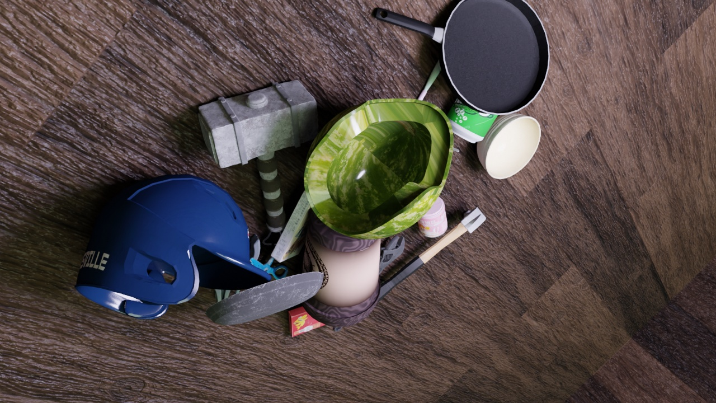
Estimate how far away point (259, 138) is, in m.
0.858
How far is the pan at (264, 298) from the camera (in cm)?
95.4
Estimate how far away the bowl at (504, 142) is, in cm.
113.7
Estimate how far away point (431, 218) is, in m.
1.131
